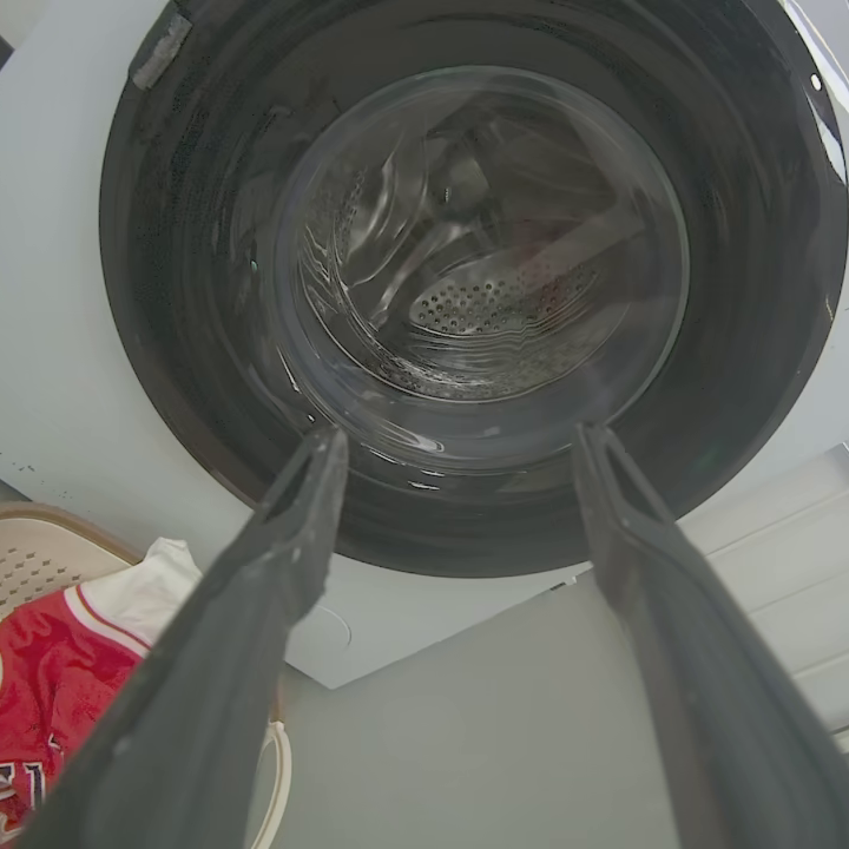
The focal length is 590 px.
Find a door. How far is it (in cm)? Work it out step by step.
Position in the image: (192, 295)
Edge pixels: (107, 289), (836, 289)
Apparent size = 836 - 107 = 729 px
Actual size ≈ 49.4 cm
Depth = focal length * actual size / apparent size = 590 * 49.4 / 729 = 40.0 cm
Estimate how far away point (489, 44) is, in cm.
34.2
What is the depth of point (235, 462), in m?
0.479
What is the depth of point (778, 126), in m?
0.336
